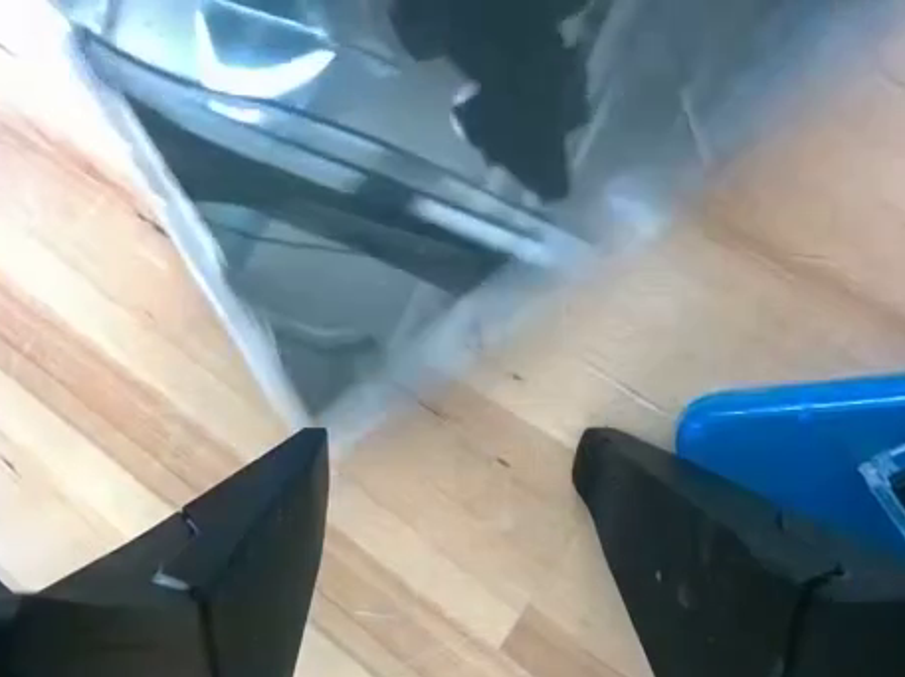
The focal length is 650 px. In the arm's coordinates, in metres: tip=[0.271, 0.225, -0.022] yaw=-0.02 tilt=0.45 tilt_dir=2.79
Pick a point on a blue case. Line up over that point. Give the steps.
Blue case: pixel (785, 438)
Where the gripper would land: (531, 410)
Gap right in the image ≈ 0.044 m
Gap up in the image ≈ 0.014 m (as if seen from straight overhead; perspective puts the point's pixel below the landing spot)
Image right, in the arm's axes = (cos(yaw), sin(yaw)) = (cos(-0.02), sin(-0.02)) = (1.000, -0.020)
Image up, in the arm's axes = (-sin(yaw), cos(yaw)) = (0.020, 1.000)
Move = gap right × image right + gap up × image up = 0.044 × (1.000, -0.020) + 0.014 × (0.020, 1.000) = (0.044, 0.013) m
New position = tip + move = (0.271, 0.225) + (0.044, 0.013) = (0.315, 0.238) m
Length of the move = √(0.044² + 0.013²) = 0.046 m
Lined up already (within 0.02 m)? 0.046 ≥ 0.02, so no
